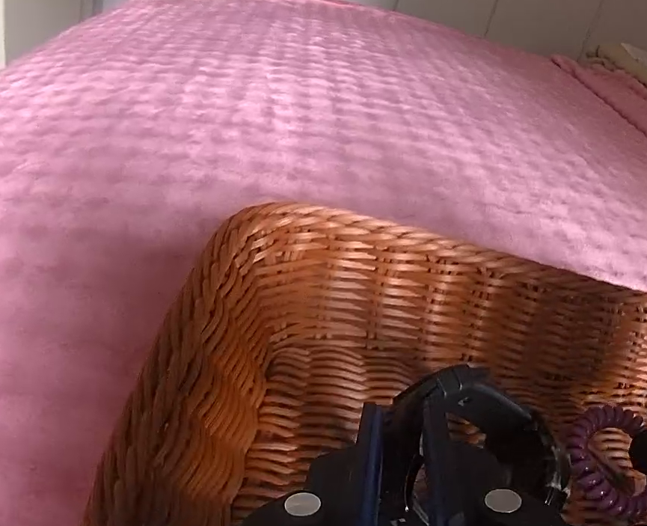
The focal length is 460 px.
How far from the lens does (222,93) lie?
44.2 cm

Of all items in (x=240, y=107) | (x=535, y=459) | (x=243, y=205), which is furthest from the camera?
(x=240, y=107)

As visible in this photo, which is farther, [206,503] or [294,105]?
[294,105]

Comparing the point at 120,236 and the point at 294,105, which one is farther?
the point at 294,105

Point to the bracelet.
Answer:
(598,422)

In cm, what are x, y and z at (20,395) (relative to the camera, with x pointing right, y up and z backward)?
(-14.2, -5.5, -17.1)

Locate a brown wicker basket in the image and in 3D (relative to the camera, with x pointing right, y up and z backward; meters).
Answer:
[286,315], at (-0.017, -0.024, -0.211)

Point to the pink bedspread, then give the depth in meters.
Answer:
(182, 143), 0.354 meters

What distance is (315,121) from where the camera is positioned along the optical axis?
1.367 ft

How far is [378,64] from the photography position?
612mm

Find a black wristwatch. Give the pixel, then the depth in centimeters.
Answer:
(503, 405), 13.5 centimeters

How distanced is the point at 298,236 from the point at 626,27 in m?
2.286

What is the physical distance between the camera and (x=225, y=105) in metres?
0.420

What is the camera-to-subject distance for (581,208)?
0.390 m

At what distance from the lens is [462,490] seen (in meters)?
0.079

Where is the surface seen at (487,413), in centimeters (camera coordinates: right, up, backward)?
(5.2, -4.9, -13.7)

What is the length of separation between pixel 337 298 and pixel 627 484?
6.39 inches

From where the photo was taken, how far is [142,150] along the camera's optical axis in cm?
33.7

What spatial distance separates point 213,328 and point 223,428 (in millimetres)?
35

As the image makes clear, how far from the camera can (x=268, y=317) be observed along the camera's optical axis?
204 mm

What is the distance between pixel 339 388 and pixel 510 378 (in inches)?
3.47
